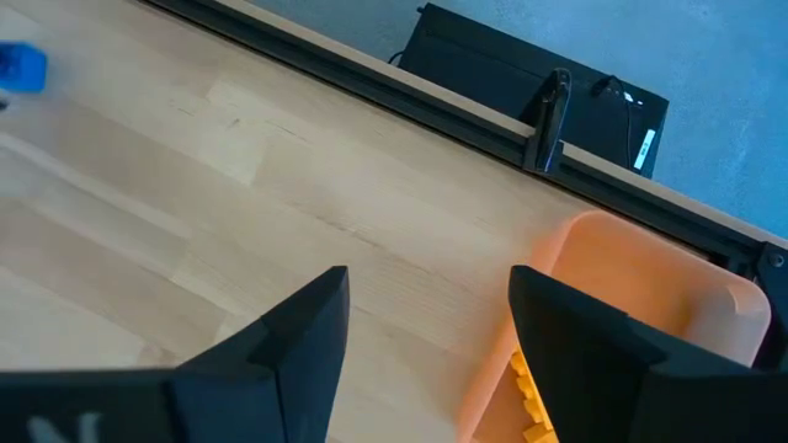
How far is it, along the gripper's heading, from the fingertips to the black frame rail in centimetres?

16.4cm.

Find the left/right offset of the blue block relative to the tips of the gripper. (in centimetres)

Left by 30.7cm.

How far must the end effector move forward until its tips are level with the blue block in centimetres?

24.4cm.

how far left-right is the black frame rail relative to the hand
(in centimetres)

Right by 25.2cm.

